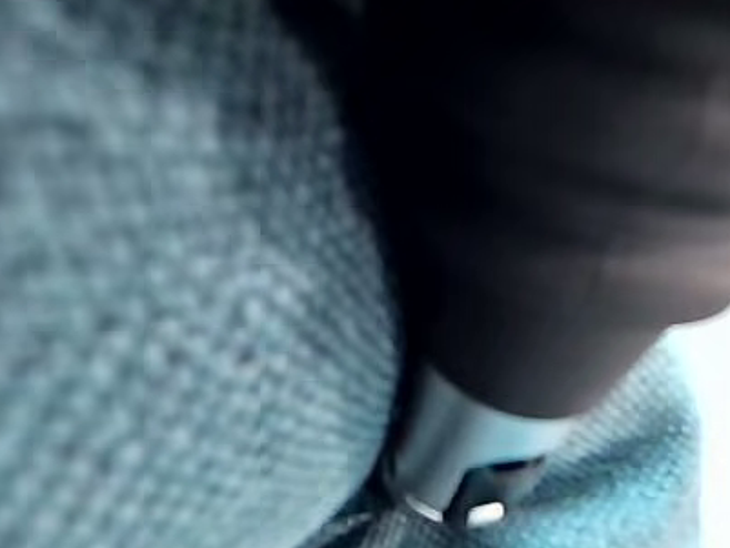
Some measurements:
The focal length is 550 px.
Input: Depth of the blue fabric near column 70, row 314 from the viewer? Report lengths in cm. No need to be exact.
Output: 4 centimeters
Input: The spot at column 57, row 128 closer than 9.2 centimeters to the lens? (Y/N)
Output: Y
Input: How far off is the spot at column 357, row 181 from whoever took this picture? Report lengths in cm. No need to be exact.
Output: 6 centimeters
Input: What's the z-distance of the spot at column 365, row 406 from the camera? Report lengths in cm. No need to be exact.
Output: 7 centimeters
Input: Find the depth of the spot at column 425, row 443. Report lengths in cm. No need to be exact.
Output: 7 centimeters
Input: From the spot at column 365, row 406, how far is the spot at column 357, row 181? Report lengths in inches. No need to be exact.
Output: 1 inch
